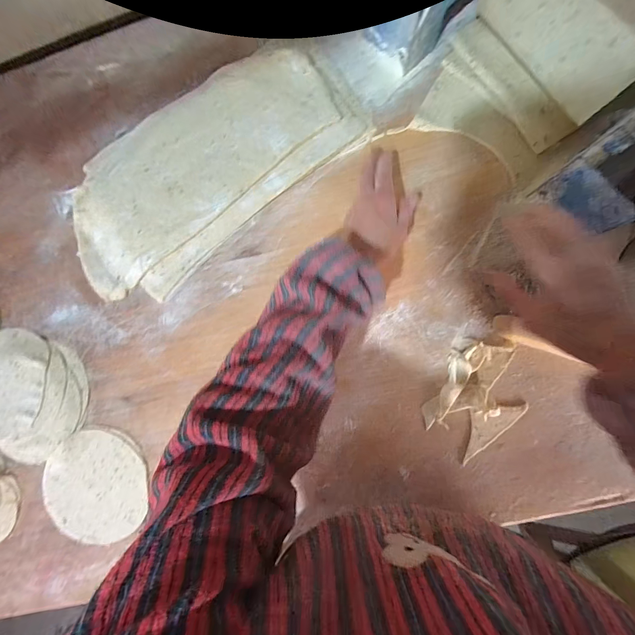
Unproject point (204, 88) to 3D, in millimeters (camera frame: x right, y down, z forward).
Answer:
(-152, -309, 406)

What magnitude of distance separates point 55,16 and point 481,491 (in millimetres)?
994

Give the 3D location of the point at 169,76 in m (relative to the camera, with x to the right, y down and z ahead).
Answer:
(-0.215, -0.349, 0.437)

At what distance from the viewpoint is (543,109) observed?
1.199 ft

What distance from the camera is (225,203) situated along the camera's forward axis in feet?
1.308

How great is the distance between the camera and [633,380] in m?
0.217

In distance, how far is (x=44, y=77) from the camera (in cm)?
45.6

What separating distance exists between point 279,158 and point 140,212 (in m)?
0.199

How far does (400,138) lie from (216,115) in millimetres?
246

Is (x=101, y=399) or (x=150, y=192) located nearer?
(x=150, y=192)

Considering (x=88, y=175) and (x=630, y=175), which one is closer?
(x=630, y=175)

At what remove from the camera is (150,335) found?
0.435 meters

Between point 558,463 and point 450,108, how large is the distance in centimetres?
47.1

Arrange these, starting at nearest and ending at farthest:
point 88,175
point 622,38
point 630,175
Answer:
point 622,38 < point 630,175 < point 88,175

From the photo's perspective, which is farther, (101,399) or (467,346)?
(101,399)

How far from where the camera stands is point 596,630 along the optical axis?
6.75 inches

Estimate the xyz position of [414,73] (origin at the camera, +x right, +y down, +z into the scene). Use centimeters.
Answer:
(12.9, -32.3, 39.9)

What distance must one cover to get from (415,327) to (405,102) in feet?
0.985

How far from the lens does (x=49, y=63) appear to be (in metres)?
0.452

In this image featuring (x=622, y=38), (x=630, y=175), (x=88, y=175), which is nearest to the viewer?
(x=622, y=38)

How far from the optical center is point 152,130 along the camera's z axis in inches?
16.11

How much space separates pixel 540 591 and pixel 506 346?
9.83 inches

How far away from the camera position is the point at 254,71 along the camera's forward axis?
39.9 centimetres
